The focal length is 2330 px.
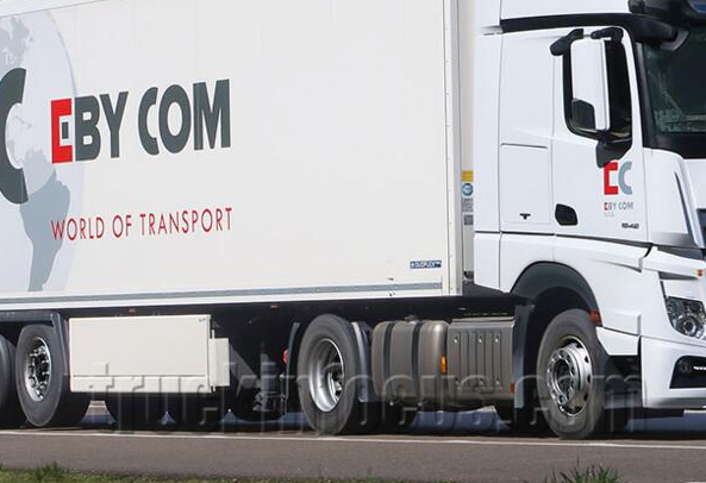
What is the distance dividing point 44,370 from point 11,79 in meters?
2.92

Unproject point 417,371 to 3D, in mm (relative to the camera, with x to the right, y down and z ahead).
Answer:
(536, 1086, 19427)

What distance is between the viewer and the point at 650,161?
1735cm

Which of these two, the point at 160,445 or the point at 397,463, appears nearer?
the point at 397,463

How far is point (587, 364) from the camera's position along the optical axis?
1829cm

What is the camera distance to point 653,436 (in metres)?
19.0

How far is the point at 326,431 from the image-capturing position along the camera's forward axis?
2041cm

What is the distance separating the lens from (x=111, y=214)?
22122mm

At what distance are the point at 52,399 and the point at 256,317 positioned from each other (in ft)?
8.89

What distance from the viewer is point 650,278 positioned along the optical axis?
57.6ft

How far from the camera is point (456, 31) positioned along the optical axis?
18779 mm

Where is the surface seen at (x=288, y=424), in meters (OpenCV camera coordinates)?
(-0.62, 1.76, 22.45)

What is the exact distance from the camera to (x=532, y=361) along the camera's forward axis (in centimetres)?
1886

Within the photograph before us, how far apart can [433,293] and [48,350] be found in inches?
216

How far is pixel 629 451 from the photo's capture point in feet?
56.0

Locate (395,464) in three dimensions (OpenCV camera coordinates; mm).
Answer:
(308, 1604, 16766)

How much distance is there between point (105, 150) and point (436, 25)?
4.66 m

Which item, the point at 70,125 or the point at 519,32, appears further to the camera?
the point at 70,125

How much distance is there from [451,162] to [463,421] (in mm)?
4675

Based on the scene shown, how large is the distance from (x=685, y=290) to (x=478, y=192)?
2106 millimetres
